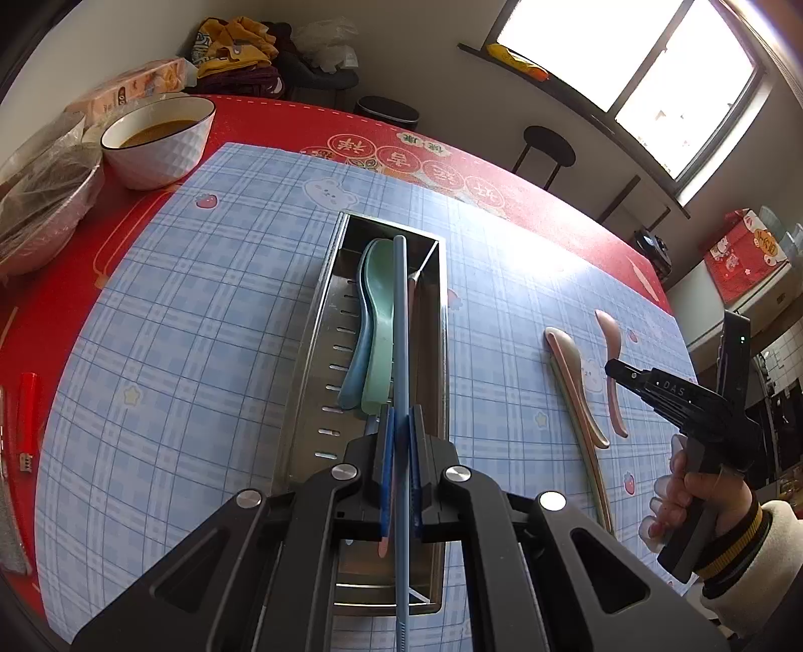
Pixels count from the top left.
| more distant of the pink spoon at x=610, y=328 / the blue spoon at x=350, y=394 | The pink spoon. |
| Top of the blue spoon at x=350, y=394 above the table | 22 millimeters. |
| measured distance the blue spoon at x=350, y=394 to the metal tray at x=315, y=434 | 35 millimeters. |
